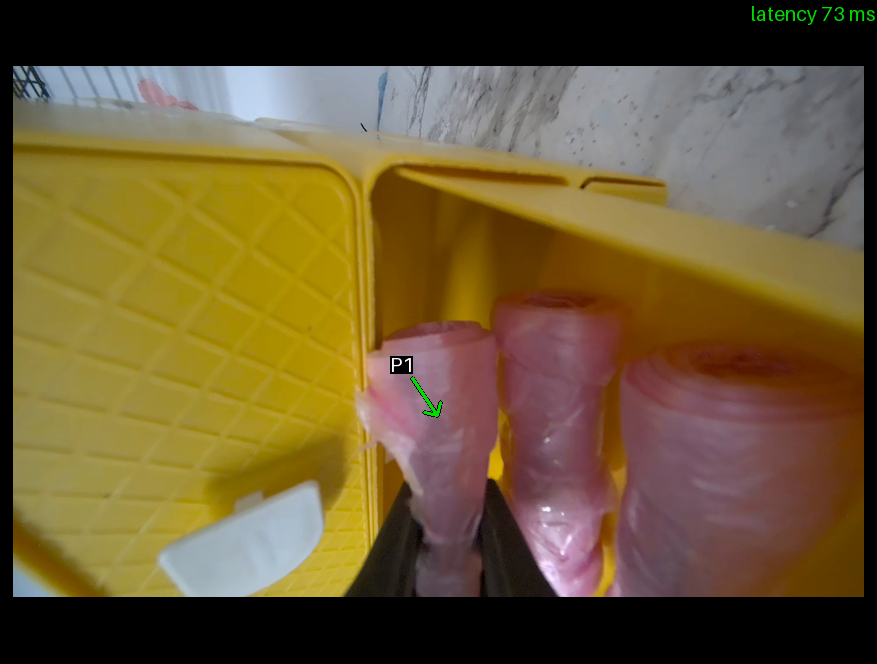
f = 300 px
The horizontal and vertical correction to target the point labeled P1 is 0.1 cm to the left and 3.9 cm up.
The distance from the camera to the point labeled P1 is 7.1 cm.
